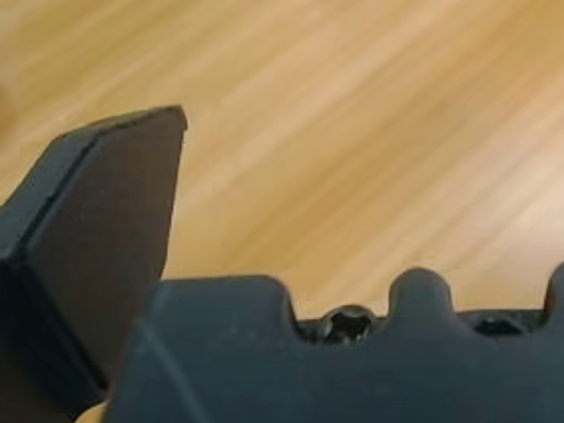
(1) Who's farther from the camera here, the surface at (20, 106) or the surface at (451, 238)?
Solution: When the surface at (20, 106) and the surface at (451, 238) are compared by camera distance, the farther is the surface at (20, 106).
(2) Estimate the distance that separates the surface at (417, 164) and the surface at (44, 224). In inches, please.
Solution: The real-world distance between the surface at (417, 164) and the surface at (44, 224) is approximately 10.1 inches.
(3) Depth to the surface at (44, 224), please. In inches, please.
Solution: The surface at (44, 224) appears at a camera distance of 3.4 inches.
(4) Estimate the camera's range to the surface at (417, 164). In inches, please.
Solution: The camera sees the surface at (417, 164) at a depth of 12.5 inches.
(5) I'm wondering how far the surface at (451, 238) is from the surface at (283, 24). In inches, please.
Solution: The surface at (283, 24) and the surface at (451, 238) sit about 6.3 inches from each other.
